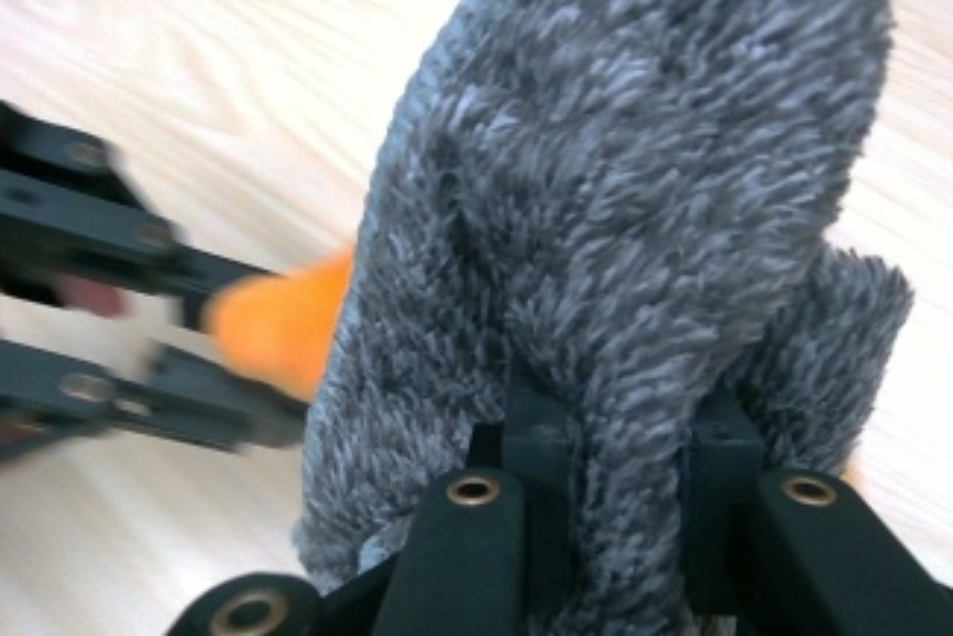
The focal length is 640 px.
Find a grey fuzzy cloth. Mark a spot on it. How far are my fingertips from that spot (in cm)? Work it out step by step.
Where the fingertips would meet: pixel (600, 385), depth ≈ 11.2 cm
Grey fuzzy cloth: pixel (634, 218), depth ≈ 7.7 cm
Forward = object depth − fingertip depth = 7.7 − 11.2 = -3.5 cm
Right of the fingertips ≈ 0.1 cm
Down from the fingertips ≈ -2.2 cm
Distance = √(forward² + right² + down²) = √((-3.5)² + 0.1² + (-2.2)²) = 4.1 cm
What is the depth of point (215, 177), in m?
0.256
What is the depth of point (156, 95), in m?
0.272
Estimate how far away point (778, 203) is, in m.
0.075
